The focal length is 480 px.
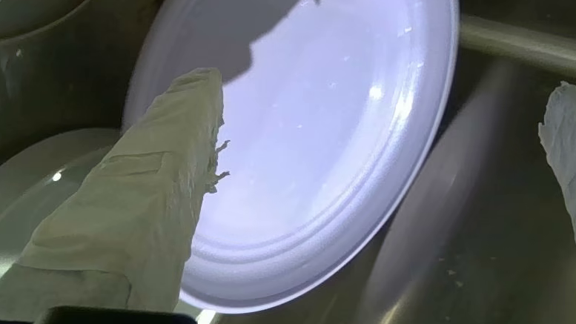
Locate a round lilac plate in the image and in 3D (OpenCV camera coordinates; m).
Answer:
[323,77], at (0.020, -0.046, 0.258)

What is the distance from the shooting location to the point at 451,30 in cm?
26.1

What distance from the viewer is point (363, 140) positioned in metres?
0.29

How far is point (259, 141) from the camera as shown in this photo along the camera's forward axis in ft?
0.82

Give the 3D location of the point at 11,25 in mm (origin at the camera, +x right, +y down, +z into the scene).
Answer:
(-107, -54, 195)

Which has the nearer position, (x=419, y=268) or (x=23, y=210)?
(x=23, y=210)

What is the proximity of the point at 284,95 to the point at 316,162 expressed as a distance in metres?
0.05

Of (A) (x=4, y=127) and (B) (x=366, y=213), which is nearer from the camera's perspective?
(A) (x=4, y=127)

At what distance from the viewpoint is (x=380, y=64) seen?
0.891ft

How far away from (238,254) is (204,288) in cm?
2.7

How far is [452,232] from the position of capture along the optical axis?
0.31 meters

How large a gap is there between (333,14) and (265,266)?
0.14 meters

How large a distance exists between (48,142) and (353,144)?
15.7 cm

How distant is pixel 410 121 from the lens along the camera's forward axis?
286mm

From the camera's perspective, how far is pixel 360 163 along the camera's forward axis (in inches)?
11.42

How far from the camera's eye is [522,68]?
0.29 m

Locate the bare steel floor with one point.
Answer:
(494, 239)

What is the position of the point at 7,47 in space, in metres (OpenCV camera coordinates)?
(-0.110, -0.046, 0.197)
